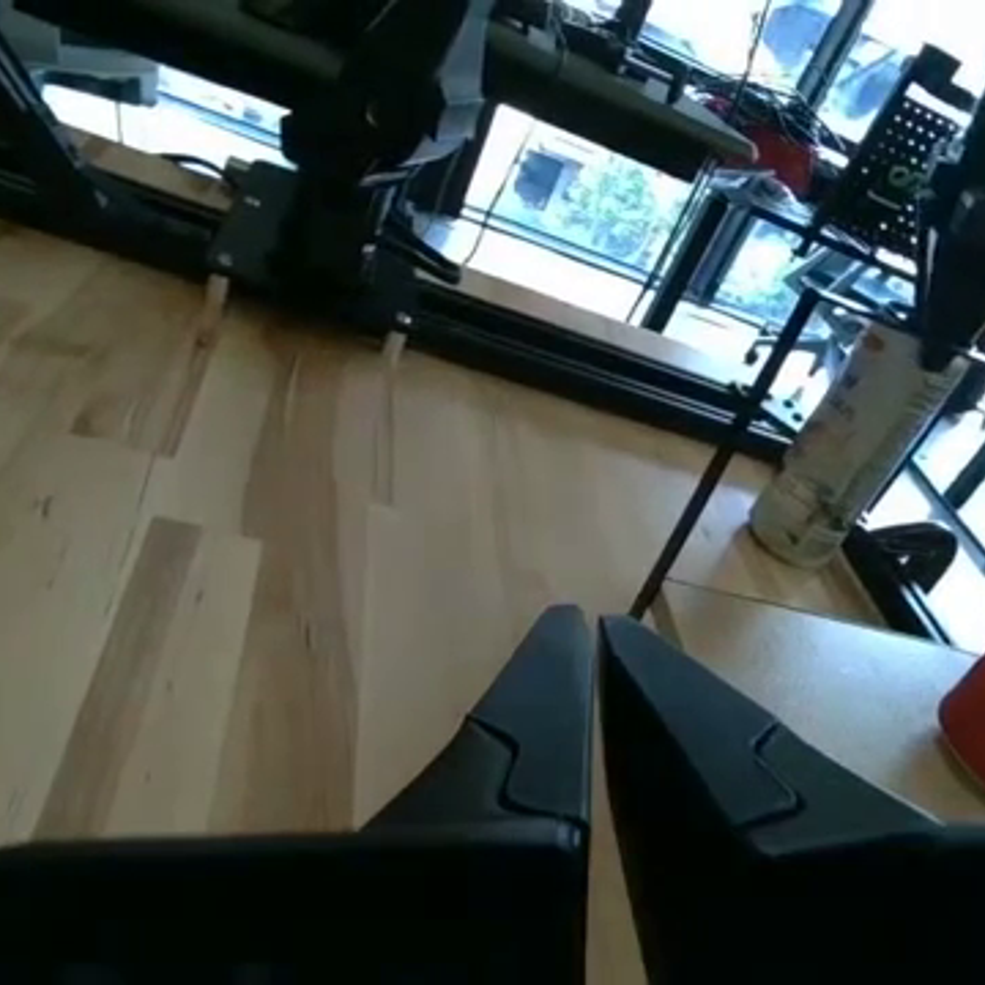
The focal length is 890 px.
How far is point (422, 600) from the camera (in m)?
0.380
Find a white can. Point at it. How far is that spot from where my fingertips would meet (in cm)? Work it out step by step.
Where the fingertips would meet: pixel (615, 647), depth ≈ 10.9 cm
White can: pixel (885, 398), depth ≈ 47.8 cm
Forward = object depth - fingertip depth = 47.8 - 10.9 = 36.9 cm
Right of the fingertips ≈ 18.2 cm
Down from the fingertips ≈ -7.2 cm
Total distance = sqrt(forward^2 + right^2 + down^2) = sqrt(36.9^2 + 18.2^2 + (-7.2)^2) = 41.8 cm
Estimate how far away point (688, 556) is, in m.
0.500
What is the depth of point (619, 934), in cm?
28.7
